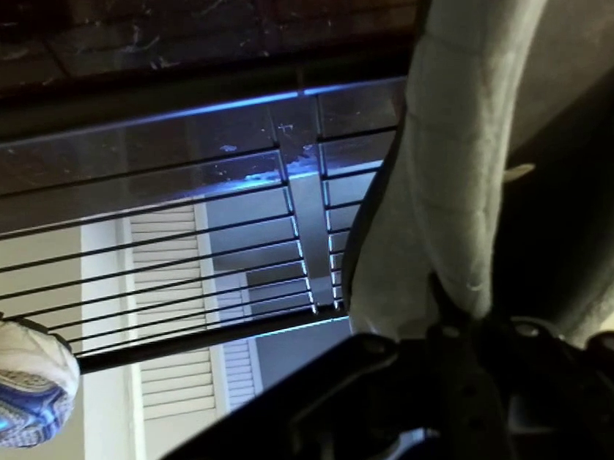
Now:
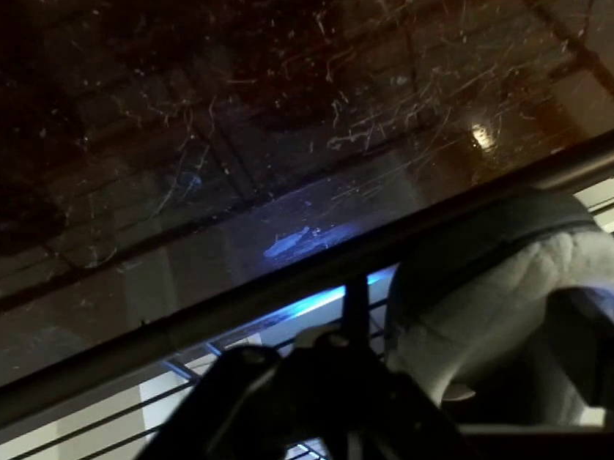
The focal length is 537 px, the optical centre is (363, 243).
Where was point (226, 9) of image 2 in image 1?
out of view
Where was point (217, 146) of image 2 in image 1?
out of view
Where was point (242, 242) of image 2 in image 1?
hidden
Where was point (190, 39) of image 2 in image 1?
out of view
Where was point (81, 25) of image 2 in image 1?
out of view
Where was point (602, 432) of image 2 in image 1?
on the gripper
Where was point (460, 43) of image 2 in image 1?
out of view
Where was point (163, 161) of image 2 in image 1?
out of view
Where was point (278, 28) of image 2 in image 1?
out of view
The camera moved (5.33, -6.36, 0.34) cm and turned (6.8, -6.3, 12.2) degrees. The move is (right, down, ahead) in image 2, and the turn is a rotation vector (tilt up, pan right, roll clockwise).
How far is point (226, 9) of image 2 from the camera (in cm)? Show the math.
Same point in image 1: out of view, so can't triangulate
Depth: about 25.1 cm
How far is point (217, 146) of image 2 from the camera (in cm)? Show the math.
Same point in image 1: out of view, so can't triangulate
Depth: about 31.7 cm
